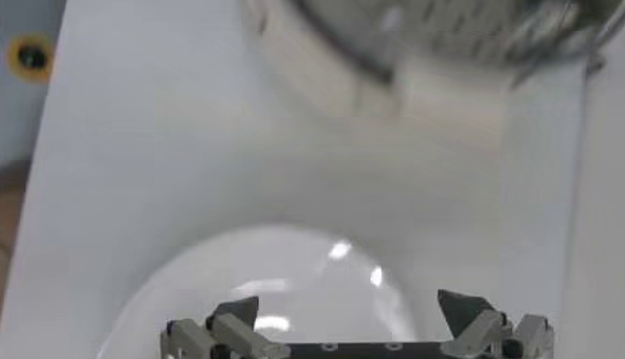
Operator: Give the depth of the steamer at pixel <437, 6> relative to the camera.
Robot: Approximately 0.342 m
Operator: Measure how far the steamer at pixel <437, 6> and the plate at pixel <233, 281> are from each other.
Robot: Approximately 0.296 m
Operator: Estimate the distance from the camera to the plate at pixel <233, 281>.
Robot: Approximately 0.419 m
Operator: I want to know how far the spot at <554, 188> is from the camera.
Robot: Approximately 0.536 m
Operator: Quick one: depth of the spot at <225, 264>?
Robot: Approximately 0.411 m
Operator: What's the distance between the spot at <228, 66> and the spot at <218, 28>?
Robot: Approximately 0.038 m
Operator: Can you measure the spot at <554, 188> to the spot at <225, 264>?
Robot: Approximately 0.406 m
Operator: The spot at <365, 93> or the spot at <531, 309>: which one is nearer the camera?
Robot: The spot at <365, 93>
